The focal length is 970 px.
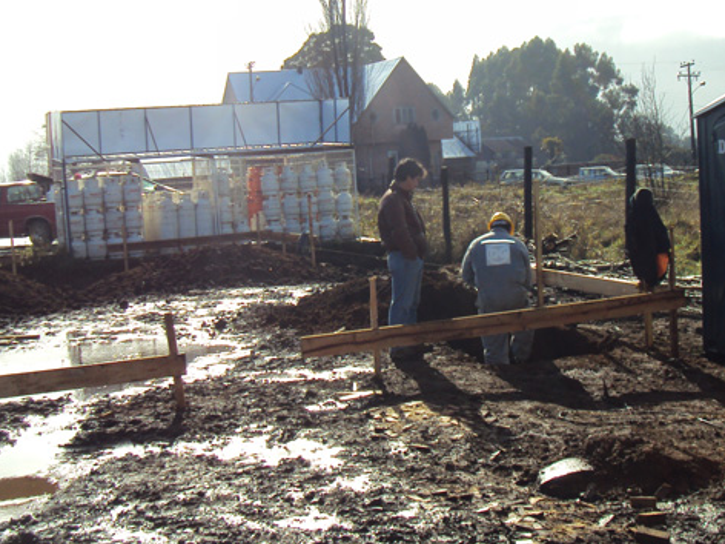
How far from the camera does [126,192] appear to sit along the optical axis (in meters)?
22.4

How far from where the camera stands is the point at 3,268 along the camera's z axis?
21.3m

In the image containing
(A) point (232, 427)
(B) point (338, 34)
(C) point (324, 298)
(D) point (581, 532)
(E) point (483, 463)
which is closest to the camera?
(D) point (581, 532)

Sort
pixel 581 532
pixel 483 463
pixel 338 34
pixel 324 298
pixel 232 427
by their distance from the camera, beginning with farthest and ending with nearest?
pixel 338 34 → pixel 324 298 → pixel 232 427 → pixel 483 463 → pixel 581 532

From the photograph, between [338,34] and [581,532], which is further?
[338,34]

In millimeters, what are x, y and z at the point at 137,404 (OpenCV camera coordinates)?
(-2064, 1218, 9091)

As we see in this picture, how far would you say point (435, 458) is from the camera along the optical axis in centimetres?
663

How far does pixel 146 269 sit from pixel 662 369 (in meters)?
13.7

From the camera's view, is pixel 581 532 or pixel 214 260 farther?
pixel 214 260

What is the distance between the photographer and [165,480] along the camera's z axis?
6.69 metres

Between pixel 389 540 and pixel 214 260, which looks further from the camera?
pixel 214 260

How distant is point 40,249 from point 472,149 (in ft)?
165

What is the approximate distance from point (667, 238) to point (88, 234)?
51.7 ft

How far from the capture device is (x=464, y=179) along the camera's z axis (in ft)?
182

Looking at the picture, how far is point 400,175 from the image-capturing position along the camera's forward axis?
9654mm

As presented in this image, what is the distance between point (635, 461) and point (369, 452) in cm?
194

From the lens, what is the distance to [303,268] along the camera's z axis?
2008cm

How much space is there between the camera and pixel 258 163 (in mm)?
24948

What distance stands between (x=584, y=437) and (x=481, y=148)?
227 feet

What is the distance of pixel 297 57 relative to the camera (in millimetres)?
56956

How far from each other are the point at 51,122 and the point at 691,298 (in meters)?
22.5

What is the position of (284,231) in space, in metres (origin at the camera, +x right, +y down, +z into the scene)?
(-1.84, -0.98, 23.26)

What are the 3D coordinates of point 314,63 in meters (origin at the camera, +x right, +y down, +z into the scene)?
(-2.48, -10.70, 49.65)
